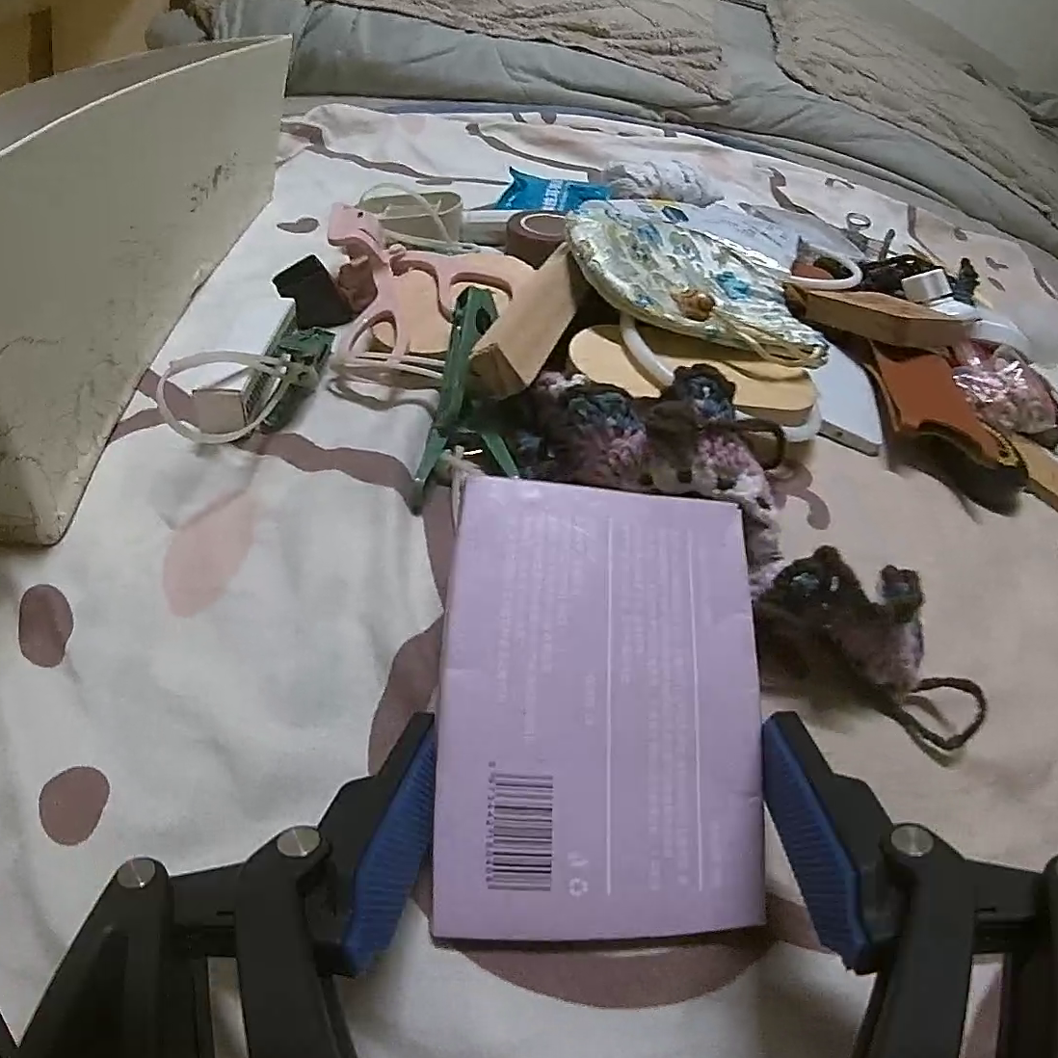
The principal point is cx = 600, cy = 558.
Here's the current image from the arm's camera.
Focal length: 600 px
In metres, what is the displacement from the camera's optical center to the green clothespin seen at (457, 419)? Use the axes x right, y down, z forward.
(-0.042, -0.046, 0.169)

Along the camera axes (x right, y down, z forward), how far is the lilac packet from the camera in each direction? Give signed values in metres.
(0.000, 0.043, 0.106)

